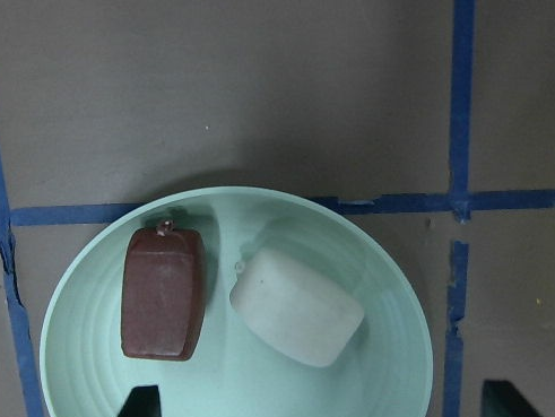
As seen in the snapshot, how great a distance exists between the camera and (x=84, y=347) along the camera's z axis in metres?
0.280

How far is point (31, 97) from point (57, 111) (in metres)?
0.014

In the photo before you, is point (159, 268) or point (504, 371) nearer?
point (159, 268)

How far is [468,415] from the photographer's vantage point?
30.2 cm

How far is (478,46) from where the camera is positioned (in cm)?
25.0

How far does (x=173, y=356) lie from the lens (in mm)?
242

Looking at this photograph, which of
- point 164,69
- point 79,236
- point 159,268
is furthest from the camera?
point 79,236

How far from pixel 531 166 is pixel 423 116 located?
2.43 inches

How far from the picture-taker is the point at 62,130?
0.862ft

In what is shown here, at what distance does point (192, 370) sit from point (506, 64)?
0.229 metres

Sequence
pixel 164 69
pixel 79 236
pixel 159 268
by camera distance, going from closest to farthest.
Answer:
pixel 159 268, pixel 164 69, pixel 79 236

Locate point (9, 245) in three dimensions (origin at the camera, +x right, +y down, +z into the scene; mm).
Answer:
(-143, 20, 280)

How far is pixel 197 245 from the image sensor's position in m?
0.247

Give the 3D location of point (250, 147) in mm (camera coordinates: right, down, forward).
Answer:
(-14, -31, 264)

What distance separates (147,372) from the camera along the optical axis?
29.3 centimetres

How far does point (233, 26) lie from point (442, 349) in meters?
0.205

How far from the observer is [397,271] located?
0.255 meters

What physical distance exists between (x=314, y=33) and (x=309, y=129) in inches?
1.80

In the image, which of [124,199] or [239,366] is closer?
[124,199]

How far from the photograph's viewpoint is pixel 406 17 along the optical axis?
24.7cm

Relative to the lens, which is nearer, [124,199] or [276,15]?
[276,15]

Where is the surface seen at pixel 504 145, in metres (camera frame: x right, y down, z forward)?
(0.114, -0.032, 0.261)

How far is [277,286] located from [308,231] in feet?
0.109
